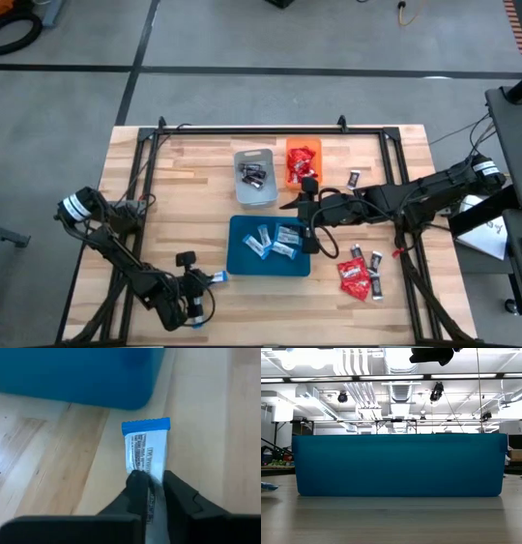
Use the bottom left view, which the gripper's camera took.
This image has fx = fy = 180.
From the camera's viewpoint, the farther of the point at (102,453) and the blue-and-white bar at (146,451) is the point at (102,453).
Between the point at (102,453) and the blue-and-white bar at (146,451), the distance is 4 centimeters.
distance from the point at (167,387) to the point at (41,389) is roughly 10 centimeters
